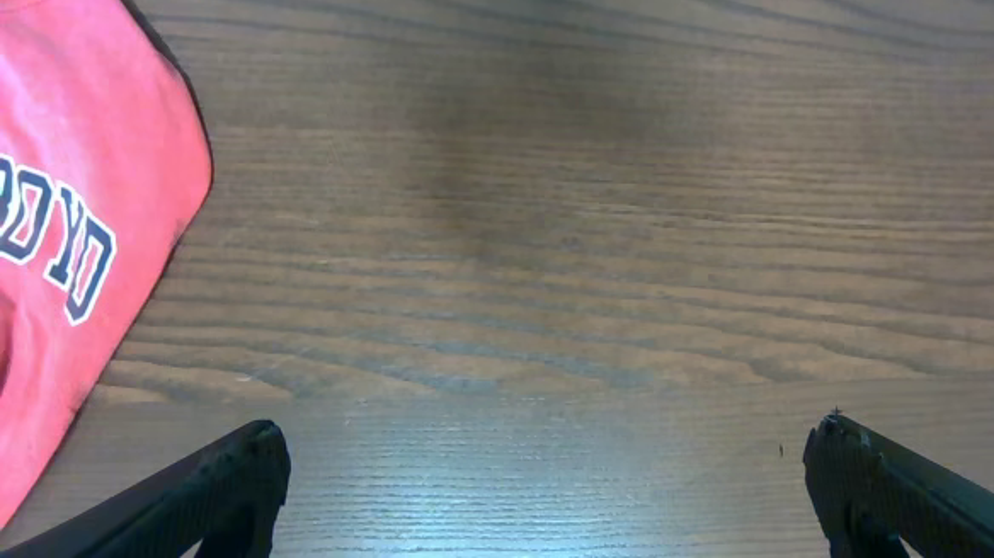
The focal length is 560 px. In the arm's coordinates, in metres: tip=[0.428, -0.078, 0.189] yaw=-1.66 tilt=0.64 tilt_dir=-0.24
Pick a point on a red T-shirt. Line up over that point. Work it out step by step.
Red T-shirt: at (104, 150)
Going straight down, the gripper lands at: (502, 382)
Error right in the picture: about -0.198 m
Error up in the picture: about 0.110 m
Picture right, in the arm's axes = (cos(yaw), sin(yaw)) = (cos(-1.66), sin(-1.66)) = (-0.089, -0.996)
Picture up, in the arm's axes = (-sin(yaw), cos(yaw)) = (0.996, -0.089)
Move = error right * picture right + error up * picture up = -0.198 * (-0.089, -0.996) + 0.110 * (0.996, -0.089) = (0.127, 0.187) m
Goal = tip + move = (0.428, -0.078) + (0.127, 0.187) = (0.555, 0.109) m
Length of the move = sqrt(0.127^2 + 0.187^2) = 0.226 m
Lined up before the move (within 0.02 m)? 0.226 >= 0.02, so no
